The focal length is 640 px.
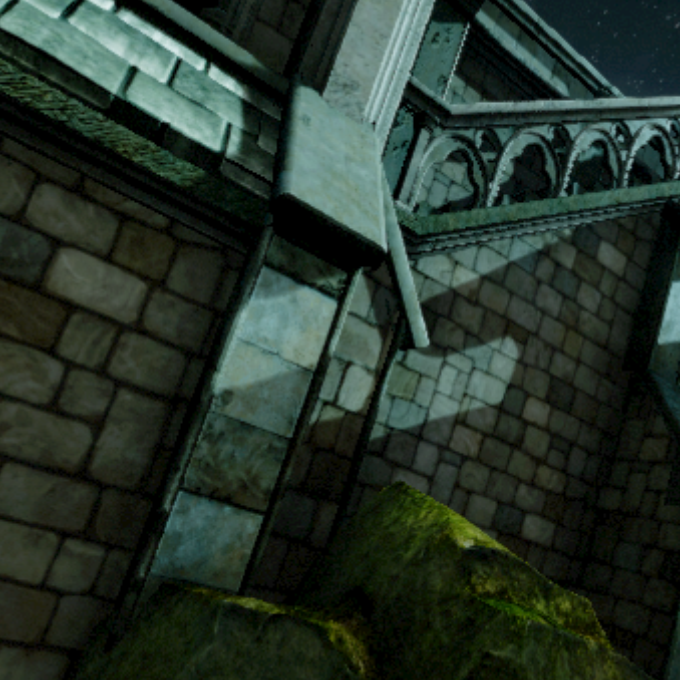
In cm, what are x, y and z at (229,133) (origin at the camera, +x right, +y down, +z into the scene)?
(-69, -135, 476)

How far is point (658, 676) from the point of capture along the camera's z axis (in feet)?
18.8

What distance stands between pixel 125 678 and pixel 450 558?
1.85 metres

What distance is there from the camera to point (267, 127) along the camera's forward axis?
520 centimetres

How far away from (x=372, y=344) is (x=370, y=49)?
2424 millimetres

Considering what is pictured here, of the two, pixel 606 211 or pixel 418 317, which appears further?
pixel 606 211

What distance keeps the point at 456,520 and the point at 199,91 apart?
3437mm

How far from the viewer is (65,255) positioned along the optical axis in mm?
4298

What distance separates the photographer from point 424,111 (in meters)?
7.02

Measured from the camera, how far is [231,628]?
3190 millimetres

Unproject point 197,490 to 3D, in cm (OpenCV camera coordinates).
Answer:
(-86, 95, 407)

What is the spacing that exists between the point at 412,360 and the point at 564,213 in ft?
8.90

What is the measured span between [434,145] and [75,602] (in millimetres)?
5426

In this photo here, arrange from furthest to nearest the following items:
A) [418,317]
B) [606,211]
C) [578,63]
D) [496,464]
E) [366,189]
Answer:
[578,63]
[606,211]
[496,464]
[418,317]
[366,189]

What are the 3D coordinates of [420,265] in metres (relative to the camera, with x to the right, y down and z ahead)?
(0.89, -0.76, 6.95)

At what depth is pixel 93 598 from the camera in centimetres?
407

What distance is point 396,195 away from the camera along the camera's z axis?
6811 millimetres

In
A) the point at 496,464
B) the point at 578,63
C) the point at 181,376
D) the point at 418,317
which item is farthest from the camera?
the point at 578,63

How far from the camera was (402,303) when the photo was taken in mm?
5938

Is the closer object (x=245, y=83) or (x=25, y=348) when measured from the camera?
(x=25, y=348)

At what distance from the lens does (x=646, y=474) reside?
700 cm

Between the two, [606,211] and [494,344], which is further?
[606,211]

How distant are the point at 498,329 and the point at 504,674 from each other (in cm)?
501
